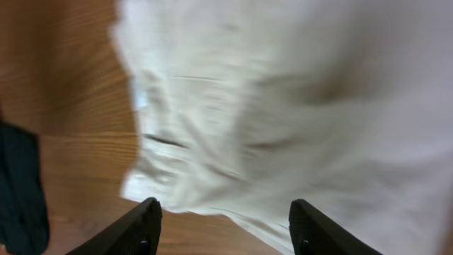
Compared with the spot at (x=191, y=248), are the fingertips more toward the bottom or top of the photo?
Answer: top
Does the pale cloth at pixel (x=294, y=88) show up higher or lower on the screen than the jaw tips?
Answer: higher
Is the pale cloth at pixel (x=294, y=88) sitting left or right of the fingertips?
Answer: right
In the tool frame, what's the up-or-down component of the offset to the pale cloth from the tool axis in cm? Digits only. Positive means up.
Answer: 1.4
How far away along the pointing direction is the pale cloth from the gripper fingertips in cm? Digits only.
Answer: 13.9
